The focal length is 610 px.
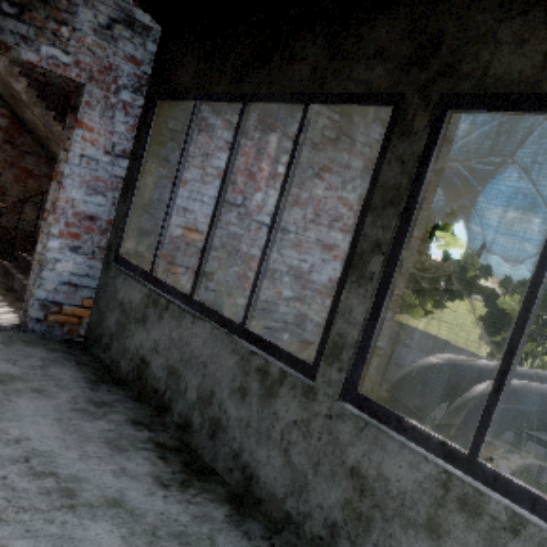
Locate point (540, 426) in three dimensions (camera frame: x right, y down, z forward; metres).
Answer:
(3.09, 1.79, 6.75)

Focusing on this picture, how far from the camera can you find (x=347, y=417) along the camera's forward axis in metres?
2.90

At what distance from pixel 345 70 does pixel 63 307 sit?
3.47 m

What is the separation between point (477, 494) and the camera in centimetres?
228

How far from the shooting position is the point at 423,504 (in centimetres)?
246

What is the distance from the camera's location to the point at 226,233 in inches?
251

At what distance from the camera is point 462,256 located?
32.1 metres

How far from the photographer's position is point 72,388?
4398 millimetres

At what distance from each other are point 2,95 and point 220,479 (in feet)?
42.8

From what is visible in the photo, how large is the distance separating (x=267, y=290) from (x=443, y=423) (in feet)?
7.89

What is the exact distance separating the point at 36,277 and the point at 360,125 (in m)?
3.87

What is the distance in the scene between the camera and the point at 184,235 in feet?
20.1

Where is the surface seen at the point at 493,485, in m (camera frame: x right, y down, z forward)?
(0.86, 0.83, 2.26)

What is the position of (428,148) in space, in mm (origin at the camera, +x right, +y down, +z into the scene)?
(732, -570, 2881)

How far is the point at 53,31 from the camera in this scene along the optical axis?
201 inches

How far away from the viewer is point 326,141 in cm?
683

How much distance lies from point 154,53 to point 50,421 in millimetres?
3393

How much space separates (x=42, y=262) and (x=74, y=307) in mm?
506
